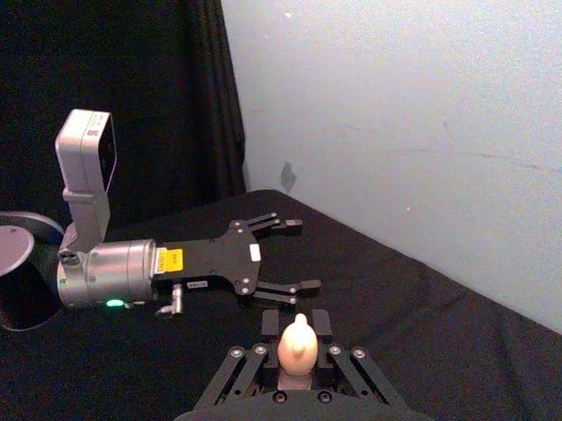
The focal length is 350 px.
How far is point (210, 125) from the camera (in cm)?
89.0
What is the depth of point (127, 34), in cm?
76.8
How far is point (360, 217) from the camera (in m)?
0.62
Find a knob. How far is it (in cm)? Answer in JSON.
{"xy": [298, 345], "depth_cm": 12.9}
